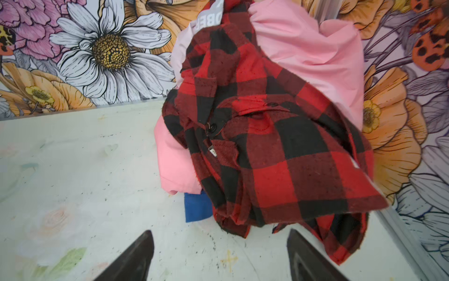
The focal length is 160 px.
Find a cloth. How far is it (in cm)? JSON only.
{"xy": [272, 142], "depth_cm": 15.9}
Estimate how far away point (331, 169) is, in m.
0.138
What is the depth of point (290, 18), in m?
0.253
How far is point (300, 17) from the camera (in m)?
0.263
